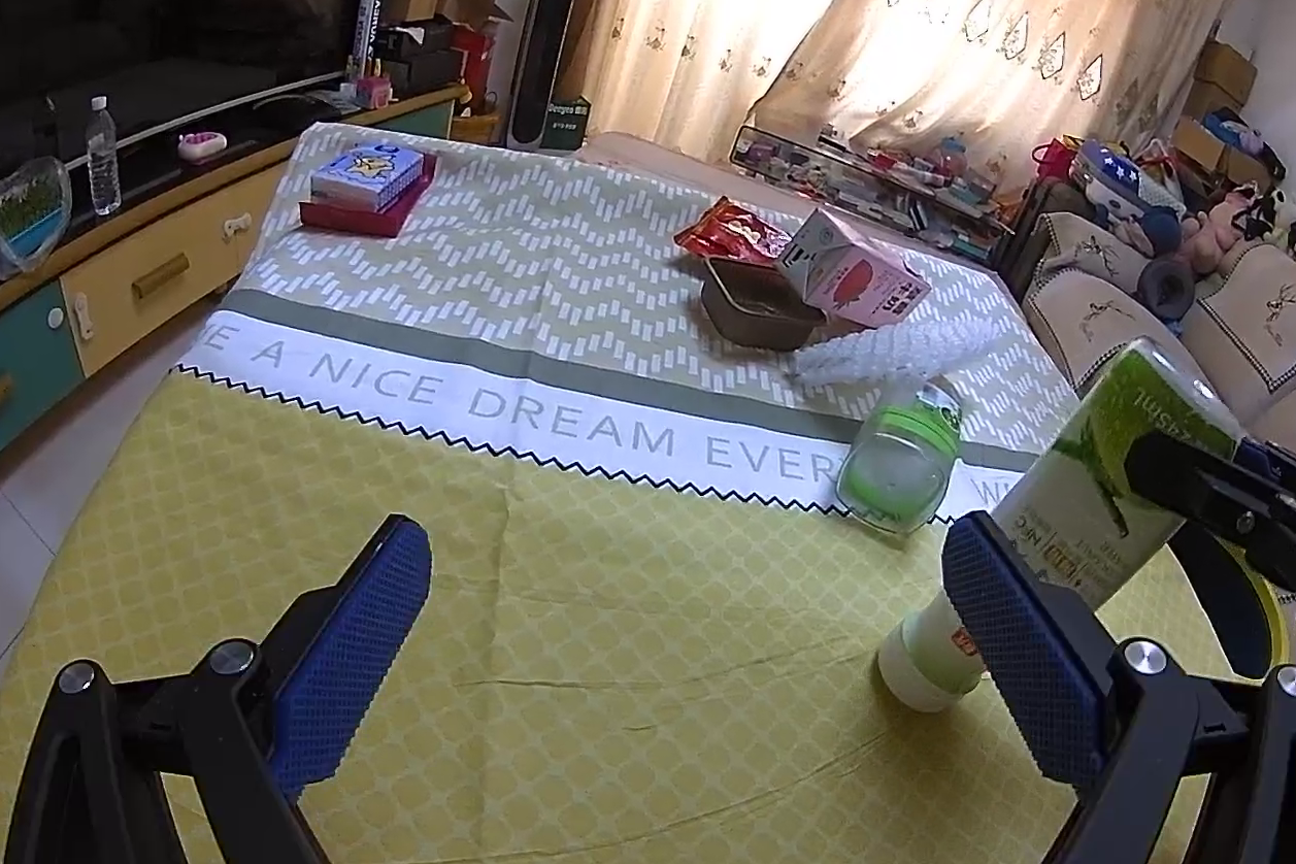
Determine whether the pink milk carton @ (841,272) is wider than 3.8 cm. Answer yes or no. Yes
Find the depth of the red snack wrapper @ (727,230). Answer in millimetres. 451 mm
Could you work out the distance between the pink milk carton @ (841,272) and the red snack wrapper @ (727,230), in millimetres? 114 mm
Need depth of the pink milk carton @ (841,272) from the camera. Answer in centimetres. 36.3 cm
